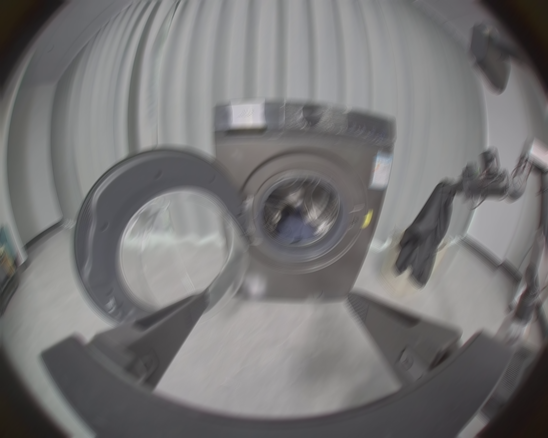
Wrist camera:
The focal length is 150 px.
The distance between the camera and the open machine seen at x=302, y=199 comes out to 76.7 cm.
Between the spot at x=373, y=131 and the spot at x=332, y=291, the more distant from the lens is the spot at x=332, y=291.
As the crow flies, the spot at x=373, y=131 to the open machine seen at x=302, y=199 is 46.7 cm.
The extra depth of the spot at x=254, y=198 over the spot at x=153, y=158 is 28.9 cm.
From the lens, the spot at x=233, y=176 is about 45.8 cm away.
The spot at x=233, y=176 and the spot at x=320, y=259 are 45.0 cm apart.
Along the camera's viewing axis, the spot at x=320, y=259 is 56.8 cm out.
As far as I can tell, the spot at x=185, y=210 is 28.9 cm from the camera.
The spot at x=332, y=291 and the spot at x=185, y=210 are 69.6 cm apart.
